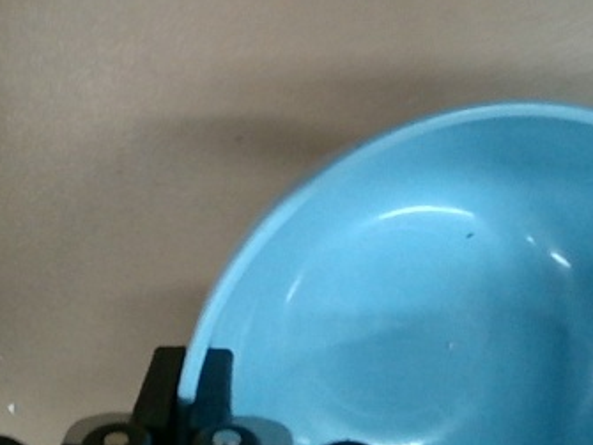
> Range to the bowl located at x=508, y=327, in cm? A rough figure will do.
roughly 20 centimeters
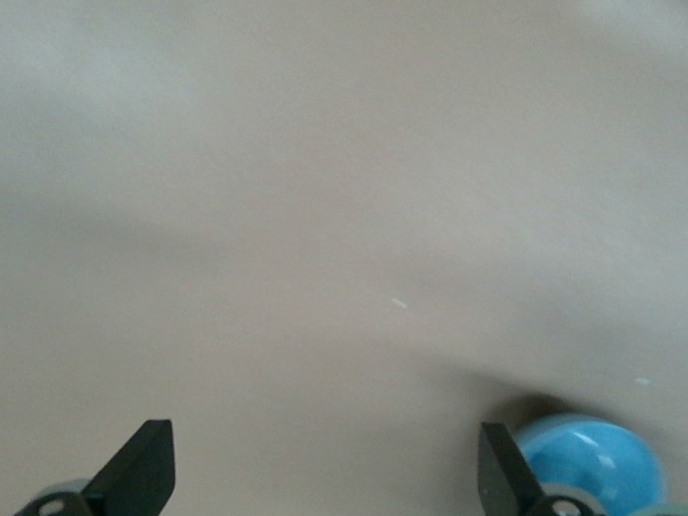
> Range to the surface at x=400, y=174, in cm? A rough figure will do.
roughly 41 centimeters
